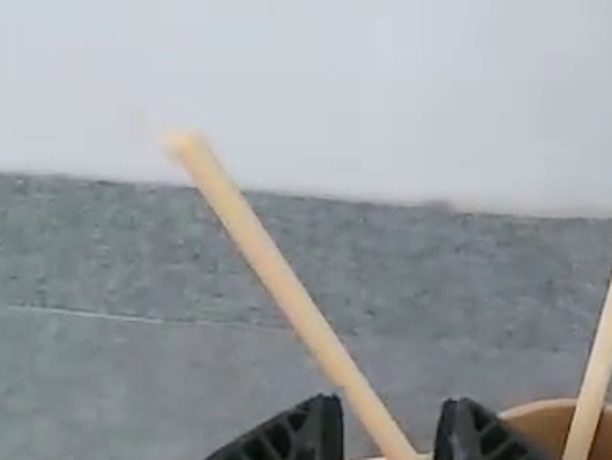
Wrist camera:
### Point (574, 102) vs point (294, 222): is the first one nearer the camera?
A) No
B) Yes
B) Yes

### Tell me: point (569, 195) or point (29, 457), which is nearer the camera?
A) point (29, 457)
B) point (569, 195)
A) point (29, 457)

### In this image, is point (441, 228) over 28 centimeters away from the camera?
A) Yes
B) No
A) Yes

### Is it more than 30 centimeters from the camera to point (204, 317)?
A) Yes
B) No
A) Yes

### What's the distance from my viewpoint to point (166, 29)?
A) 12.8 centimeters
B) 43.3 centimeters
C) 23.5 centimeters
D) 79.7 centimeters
B) 43.3 centimeters

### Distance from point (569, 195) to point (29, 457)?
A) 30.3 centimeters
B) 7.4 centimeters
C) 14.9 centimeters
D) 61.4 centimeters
A) 30.3 centimeters

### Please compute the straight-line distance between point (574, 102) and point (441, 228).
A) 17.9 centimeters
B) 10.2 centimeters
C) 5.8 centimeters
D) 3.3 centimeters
B) 10.2 centimeters

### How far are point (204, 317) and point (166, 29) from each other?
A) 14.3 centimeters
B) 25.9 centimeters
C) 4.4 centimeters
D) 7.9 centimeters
A) 14.3 centimeters

